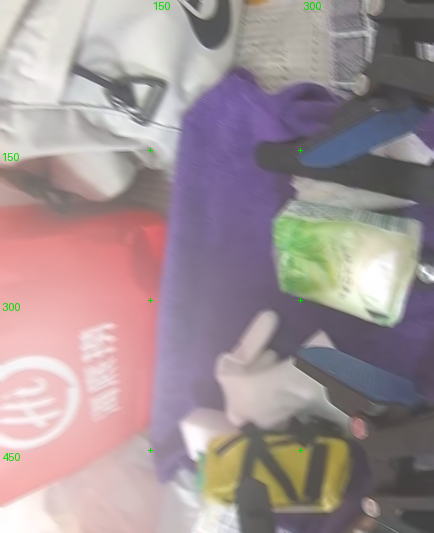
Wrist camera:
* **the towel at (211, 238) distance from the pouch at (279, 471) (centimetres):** 18
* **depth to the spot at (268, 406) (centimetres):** 17
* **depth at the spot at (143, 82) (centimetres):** 16
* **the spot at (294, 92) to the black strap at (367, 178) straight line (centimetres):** 6
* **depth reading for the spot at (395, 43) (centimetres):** 5
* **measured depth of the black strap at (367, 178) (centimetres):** 14
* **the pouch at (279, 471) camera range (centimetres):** 17
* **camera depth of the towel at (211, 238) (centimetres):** 22
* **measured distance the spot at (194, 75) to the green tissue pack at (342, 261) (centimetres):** 15
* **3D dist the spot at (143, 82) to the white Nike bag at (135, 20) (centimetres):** 4
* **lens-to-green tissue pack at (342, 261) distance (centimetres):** 14
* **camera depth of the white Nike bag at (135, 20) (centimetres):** 13
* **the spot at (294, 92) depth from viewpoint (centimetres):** 14
